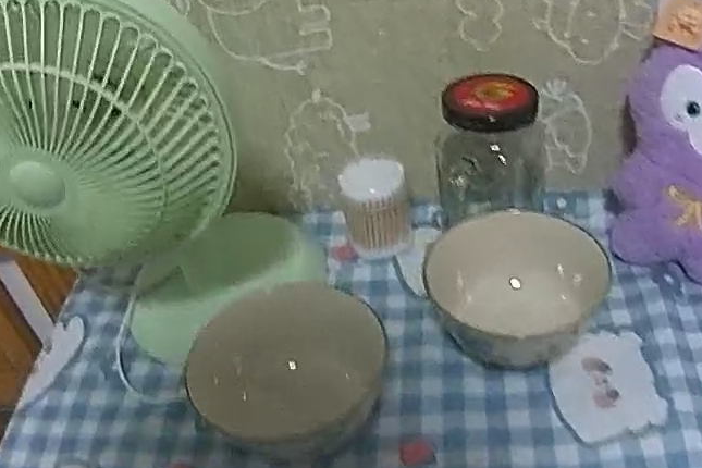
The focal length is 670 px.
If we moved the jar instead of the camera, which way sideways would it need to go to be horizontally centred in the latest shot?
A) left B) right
A
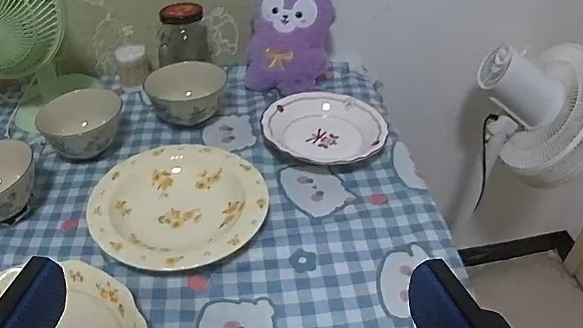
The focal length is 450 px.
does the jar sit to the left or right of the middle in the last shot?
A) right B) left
B
